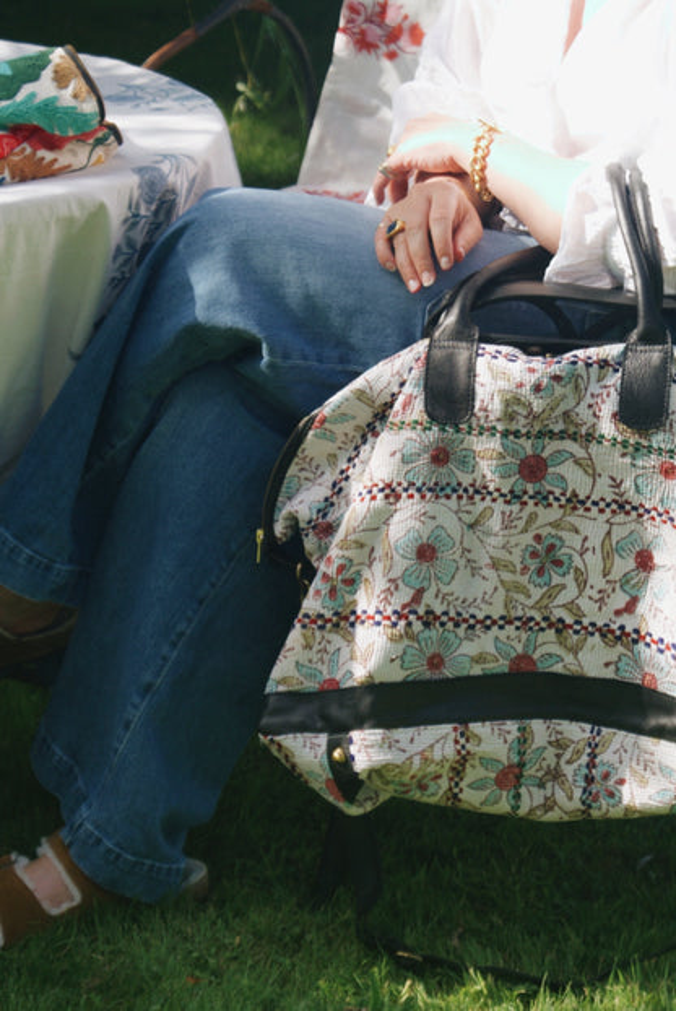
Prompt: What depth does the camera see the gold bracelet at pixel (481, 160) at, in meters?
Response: In this image, the depth of the gold bracelet at pixel (481, 160) is roughly 1.304 m.

